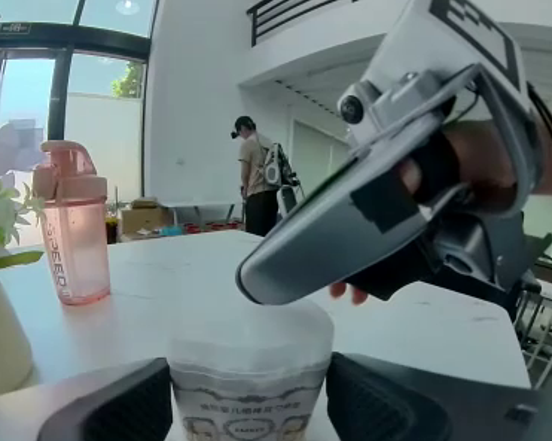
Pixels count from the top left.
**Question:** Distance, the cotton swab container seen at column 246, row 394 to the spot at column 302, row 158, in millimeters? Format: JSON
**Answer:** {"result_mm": 4303}

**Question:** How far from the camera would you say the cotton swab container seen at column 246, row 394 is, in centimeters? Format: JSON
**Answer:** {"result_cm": 6.9}

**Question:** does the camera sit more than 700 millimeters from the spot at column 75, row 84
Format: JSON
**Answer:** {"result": true}

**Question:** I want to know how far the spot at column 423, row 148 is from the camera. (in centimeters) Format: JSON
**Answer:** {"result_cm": 10.4}

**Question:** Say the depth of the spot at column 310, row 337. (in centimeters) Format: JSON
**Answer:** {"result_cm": 6.6}

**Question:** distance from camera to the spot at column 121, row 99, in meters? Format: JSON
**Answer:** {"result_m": 2.085}

